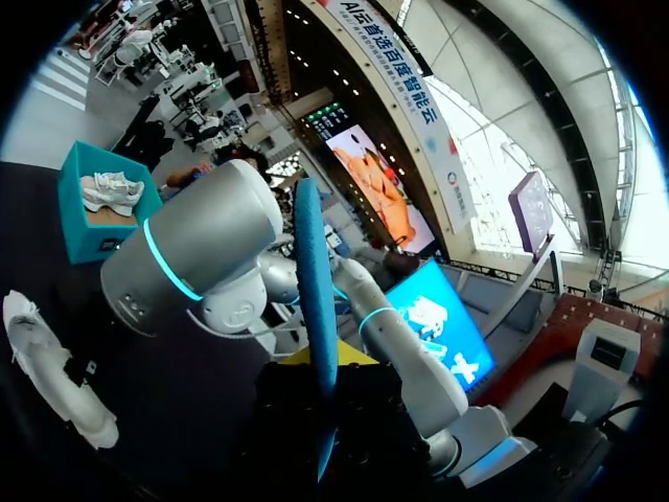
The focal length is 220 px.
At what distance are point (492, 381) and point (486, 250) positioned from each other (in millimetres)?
4865

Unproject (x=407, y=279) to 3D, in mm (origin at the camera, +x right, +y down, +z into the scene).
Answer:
(500, 158, 1417)

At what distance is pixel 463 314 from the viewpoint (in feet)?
4.35

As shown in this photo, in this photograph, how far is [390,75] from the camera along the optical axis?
14.355 ft

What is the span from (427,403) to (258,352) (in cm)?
83.3

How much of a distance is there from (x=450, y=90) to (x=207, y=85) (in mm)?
6296

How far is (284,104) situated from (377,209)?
4792mm

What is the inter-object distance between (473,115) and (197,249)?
647.5 centimetres

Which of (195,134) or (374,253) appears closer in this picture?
(195,134)

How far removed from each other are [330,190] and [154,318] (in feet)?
22.14

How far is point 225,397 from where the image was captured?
0.51 meters

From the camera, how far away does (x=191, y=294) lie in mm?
165

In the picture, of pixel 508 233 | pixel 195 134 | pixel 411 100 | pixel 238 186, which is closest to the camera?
pixel 238 186

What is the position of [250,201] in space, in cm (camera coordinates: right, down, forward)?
(-6.8, -4.5, 17.0)

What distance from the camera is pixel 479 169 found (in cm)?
466.1

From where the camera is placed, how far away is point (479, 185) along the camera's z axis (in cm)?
487.6

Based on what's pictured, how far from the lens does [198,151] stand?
4.21 meters

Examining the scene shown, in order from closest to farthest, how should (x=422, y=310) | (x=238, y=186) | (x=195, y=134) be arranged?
(x=238, y=186), (x=422, y=310), (x=195, y=134)

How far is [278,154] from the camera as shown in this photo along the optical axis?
20.656 ft

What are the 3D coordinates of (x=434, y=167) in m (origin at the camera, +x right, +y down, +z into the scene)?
(2.845, -2.465, 5.364)

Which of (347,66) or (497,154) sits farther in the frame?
(347,66)

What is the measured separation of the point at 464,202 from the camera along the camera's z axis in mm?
5530

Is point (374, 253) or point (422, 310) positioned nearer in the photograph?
point (422, 310)
